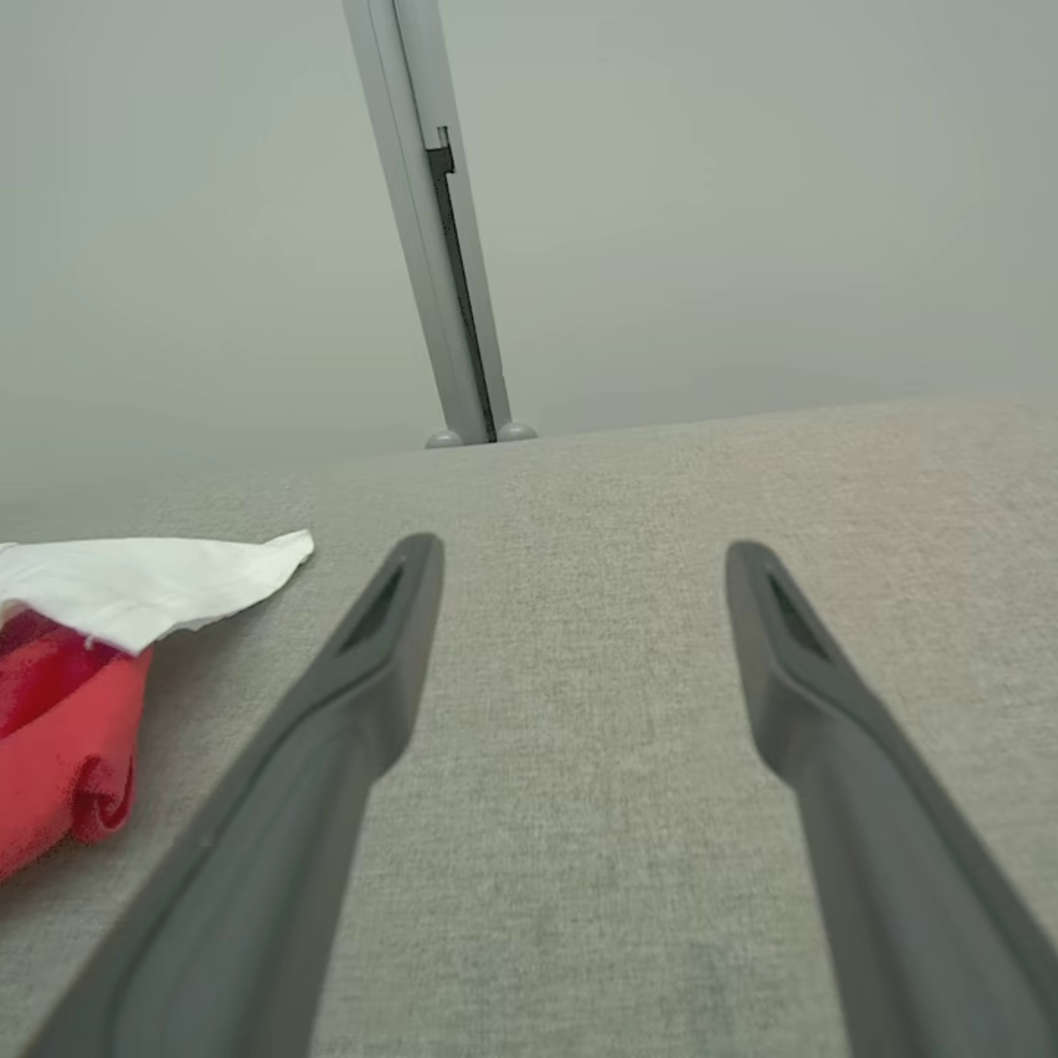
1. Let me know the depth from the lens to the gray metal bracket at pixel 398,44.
0.524m
